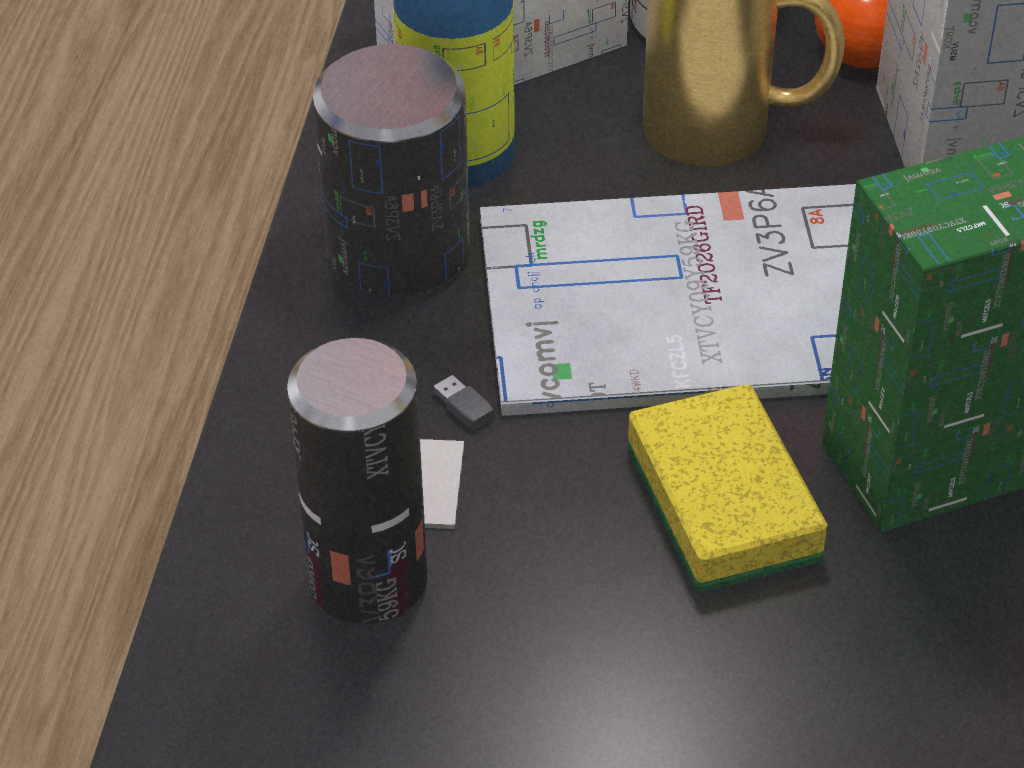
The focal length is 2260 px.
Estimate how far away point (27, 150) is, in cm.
243.0
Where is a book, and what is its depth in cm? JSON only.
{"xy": [665, 296], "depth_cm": 113.8}
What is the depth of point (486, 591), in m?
1.018
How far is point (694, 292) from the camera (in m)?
1.140
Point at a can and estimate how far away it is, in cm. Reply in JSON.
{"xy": [393, 169], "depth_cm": 108.7}
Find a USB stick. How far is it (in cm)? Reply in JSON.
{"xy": [464, 403], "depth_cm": 108.9}
